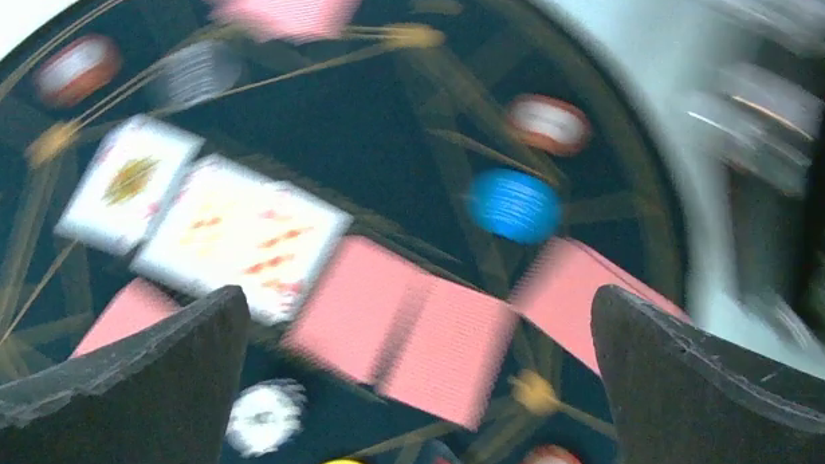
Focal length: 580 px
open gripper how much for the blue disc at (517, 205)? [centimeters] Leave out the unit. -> 6.7
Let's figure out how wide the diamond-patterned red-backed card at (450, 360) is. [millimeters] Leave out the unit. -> 66
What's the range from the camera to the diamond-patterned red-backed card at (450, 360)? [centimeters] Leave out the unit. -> 39.4
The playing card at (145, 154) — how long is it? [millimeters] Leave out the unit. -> 107
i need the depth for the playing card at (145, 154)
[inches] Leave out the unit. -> 17.5
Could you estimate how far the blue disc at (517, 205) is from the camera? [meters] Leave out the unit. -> 0.421
